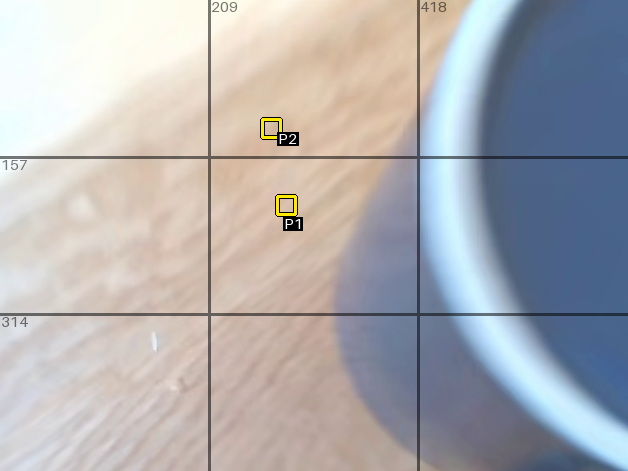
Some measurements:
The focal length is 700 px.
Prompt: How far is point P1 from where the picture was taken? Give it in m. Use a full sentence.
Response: Relative to the camera, point P1 sits at a depth of 0.197 m.

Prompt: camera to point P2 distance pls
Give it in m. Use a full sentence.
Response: The camera's distance to point P2 comes out to 0.203 m.

